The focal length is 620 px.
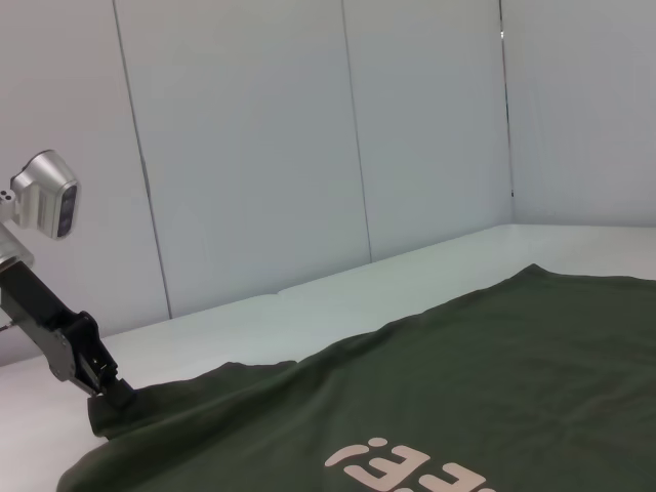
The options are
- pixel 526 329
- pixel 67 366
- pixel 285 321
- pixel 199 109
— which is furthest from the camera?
pixel 199 109

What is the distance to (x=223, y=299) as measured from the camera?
96.5 cm

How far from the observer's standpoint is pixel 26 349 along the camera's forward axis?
0.806 metres

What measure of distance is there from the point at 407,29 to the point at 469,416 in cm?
85.6

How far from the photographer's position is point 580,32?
3.678 ft

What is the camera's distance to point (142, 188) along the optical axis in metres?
0.878

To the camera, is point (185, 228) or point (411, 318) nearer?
point (411, 318)

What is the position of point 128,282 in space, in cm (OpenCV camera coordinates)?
(-28.8, 4.7, 87.7)

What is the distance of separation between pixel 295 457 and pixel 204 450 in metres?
0.073

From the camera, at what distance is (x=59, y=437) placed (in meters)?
0.529

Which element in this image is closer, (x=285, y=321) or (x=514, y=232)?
(x=285, y=321)

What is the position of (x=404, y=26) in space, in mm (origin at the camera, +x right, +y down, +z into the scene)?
(127, -403, 1131)

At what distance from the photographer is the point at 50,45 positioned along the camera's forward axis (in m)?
0.792

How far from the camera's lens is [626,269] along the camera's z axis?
827 millimetres

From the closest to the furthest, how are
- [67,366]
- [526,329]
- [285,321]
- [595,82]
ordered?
[67,366] < [526,329] < [285,321] < [595,82]

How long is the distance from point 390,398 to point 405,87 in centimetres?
77.1

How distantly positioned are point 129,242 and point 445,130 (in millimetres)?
647

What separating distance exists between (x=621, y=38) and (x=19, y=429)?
1.053 metres

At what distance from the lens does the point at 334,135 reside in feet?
3.499

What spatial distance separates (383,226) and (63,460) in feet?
2.494

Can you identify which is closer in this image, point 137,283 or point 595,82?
point 137,283

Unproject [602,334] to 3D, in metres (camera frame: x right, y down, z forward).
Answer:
(0.255, 0.082, 0.596)

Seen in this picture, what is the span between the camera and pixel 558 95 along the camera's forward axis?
1.187m
